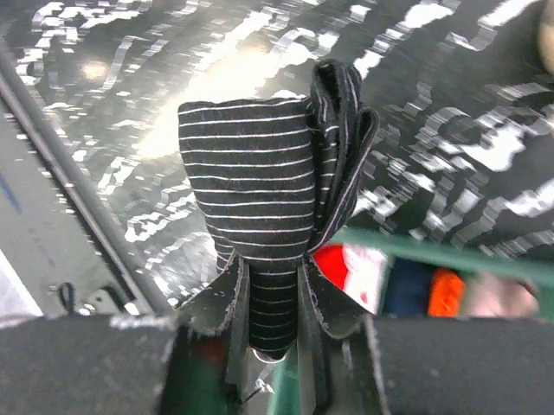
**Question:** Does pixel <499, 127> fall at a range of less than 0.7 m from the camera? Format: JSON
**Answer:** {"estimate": true}

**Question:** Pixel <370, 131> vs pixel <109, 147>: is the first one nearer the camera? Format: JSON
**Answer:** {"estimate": true}

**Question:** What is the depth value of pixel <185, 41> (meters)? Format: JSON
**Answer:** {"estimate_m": 0.319}

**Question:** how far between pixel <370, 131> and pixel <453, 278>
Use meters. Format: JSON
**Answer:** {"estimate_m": 0.184}

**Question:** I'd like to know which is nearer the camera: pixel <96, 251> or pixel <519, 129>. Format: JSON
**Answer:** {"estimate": "pixel <519, 129>"}

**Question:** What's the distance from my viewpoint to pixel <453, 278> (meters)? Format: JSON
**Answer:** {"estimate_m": 0.255}

